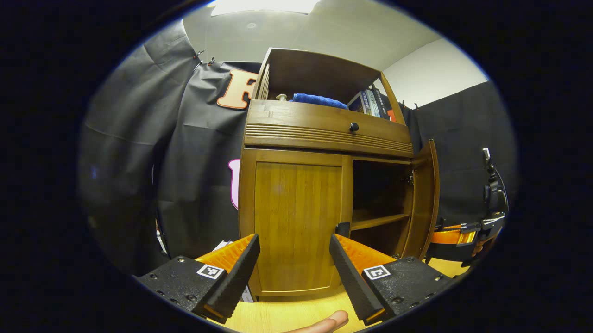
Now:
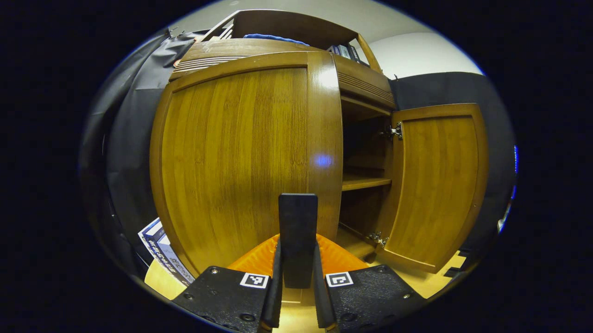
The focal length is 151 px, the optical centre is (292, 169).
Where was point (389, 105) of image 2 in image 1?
[408, 156]
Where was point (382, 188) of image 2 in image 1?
[400, 222]
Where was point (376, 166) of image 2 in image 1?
[398, 205]
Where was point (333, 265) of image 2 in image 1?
[363, 264]
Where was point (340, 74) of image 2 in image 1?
[371, 139]
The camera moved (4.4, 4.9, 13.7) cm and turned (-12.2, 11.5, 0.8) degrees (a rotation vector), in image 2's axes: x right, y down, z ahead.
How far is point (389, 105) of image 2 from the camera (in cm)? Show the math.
Match in image 1: (408, 156)
Lens distortion: too large to triangulate
Depth by eye: about 29.6 cm
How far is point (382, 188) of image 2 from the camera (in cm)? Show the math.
Match in image 1: (400, 222)
Lens distortion: too large to triangulate
Depth by eye: about 38.3 cm
